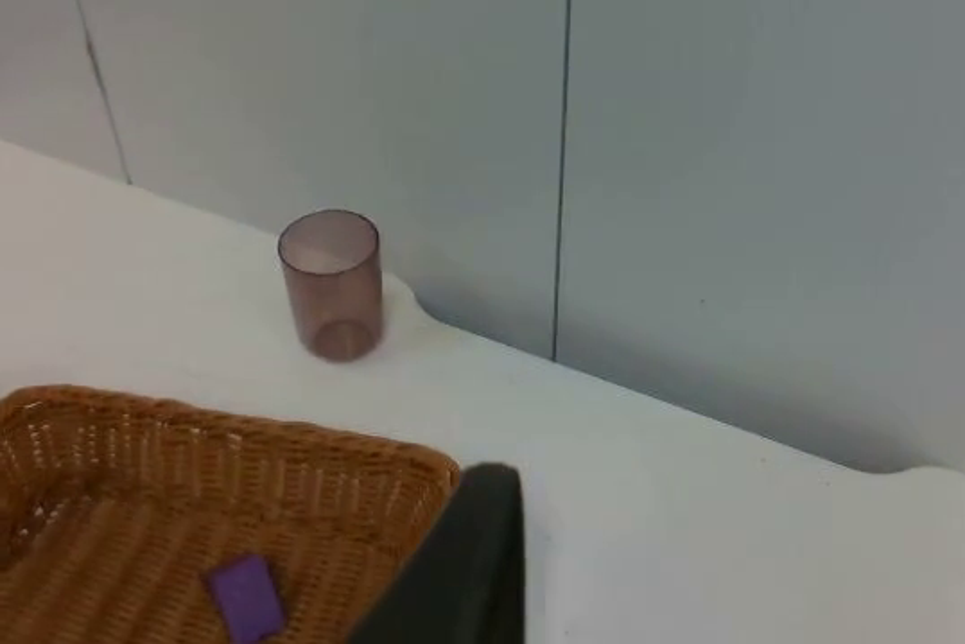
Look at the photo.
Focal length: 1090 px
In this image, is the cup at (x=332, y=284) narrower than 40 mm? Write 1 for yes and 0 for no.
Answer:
0
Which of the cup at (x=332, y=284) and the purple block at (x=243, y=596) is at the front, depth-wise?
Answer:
the purple block
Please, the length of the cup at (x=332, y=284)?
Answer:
roughly 111 mm
